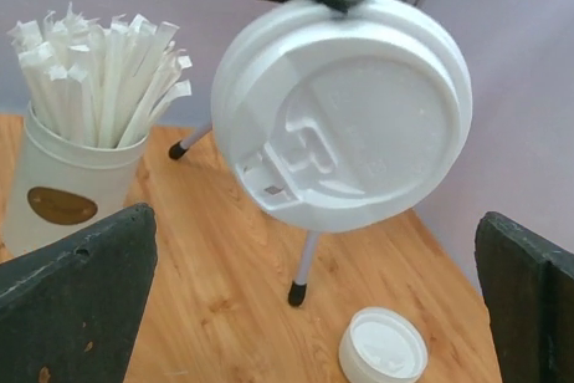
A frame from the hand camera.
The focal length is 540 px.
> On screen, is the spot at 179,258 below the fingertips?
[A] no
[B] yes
[B] yes
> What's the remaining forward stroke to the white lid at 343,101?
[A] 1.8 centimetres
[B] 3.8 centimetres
[B] 3.8 centimetres
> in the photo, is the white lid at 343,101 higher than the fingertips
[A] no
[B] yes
[B] yes
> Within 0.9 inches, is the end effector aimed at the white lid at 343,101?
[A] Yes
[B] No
[A] Yes
